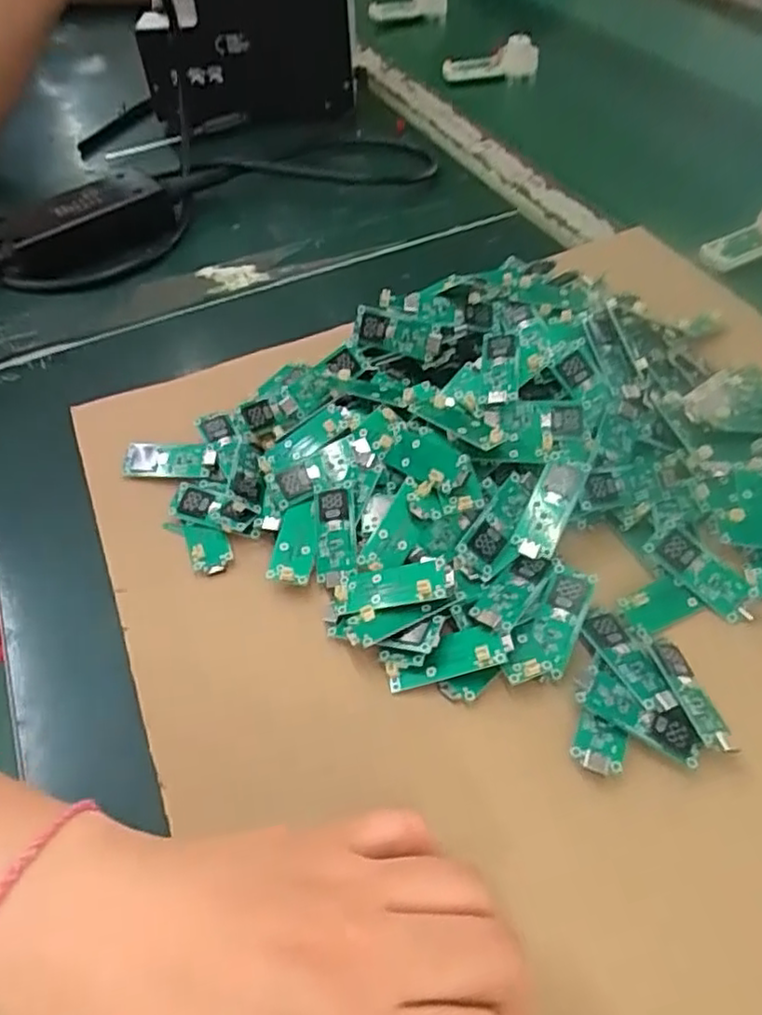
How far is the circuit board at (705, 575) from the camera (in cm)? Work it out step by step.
Endpoints: (652, 535), (751, 619)
Actual size ≈ 5.6 cm
Apparent size = √((751 - 652)² + (619 - 535)²) = 130 px
Focal length ≈ 700 px
Depth = focal length · actual size / apparent size = 700 · 5.6 / 130 = 30.2 cm
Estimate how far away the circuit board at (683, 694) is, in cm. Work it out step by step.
Endpoints: (656, 637), (727, 753)
Actual size ≈ 5.2 cm
Apparent size = √((727 - 656)² + (753 - 637)²) = 136 px
Depth = focal length · actual size / apparent size = 700 · 5.2 / 136 = 26.8 cm
